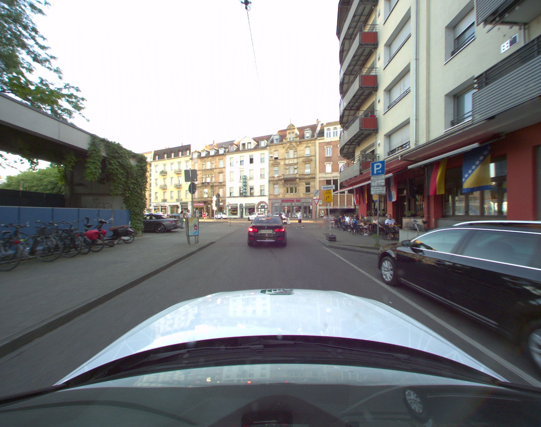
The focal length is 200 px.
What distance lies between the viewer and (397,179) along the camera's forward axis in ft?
38.7

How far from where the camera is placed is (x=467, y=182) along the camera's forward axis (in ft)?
23.6

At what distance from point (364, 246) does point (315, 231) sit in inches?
303

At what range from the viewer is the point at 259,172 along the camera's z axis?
47.1 metres

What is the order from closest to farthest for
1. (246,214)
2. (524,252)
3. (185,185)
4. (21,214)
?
(524,252) < (21,214) < (246,214) < (185,185)

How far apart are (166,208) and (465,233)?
215 feet

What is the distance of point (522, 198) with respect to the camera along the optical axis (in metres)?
5.88

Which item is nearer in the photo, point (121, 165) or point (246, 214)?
point (121, 165)

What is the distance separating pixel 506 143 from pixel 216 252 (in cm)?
1031

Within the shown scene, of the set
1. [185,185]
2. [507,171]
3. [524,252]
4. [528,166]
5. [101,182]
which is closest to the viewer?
[524,252]

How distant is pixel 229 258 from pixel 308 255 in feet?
8.98

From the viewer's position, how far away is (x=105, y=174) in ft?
39.4

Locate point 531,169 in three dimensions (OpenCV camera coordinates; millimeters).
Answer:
(7275, -1199, 5715)

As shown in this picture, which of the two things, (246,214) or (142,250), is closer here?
(142,250)

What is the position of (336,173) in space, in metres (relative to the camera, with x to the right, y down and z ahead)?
(12.51, -7.70, 40.42)

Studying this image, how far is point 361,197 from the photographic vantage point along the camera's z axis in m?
16.5

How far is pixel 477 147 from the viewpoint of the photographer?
693cm

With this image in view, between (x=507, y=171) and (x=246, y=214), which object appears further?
(x=246, y=214)

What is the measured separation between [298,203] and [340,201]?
8.47m

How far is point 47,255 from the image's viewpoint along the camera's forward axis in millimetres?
5771

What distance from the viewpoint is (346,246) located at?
900cm

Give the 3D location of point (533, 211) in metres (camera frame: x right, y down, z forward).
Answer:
(7.30, -0.02, 5.71)

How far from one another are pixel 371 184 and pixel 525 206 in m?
4.35
